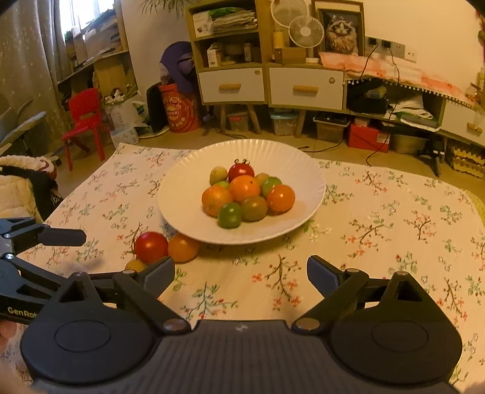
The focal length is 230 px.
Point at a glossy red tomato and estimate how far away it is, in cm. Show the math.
Pixel: (239, 168)
Endpoints: (228, 172), (251, 166)
Apparent size = √((251 − 228)² + (172 − 166)²) = 24 px
Actual size ≈ 3.1 cm
Distance = focal length × actual size ÷ apparent size = 230 × 3.1 ÷ 24 = 29.7 cm
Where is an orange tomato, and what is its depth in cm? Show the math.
Pixel: (243, 186)
Endpoints: (231, 193), (257, 181)
Apparent size = √((257 − 231)² + (193 − 181)²) = 29 px
Actual size ≈ 3.5 cm
Distance = focal length × actual size ÷ apparent size = 230 × 3.5 ÷ 29 = 27.8 cm
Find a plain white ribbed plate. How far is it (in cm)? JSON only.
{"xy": [182, 186], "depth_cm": 29.8}
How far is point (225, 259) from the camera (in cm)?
23.6
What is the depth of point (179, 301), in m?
0.206
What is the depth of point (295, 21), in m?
0.819
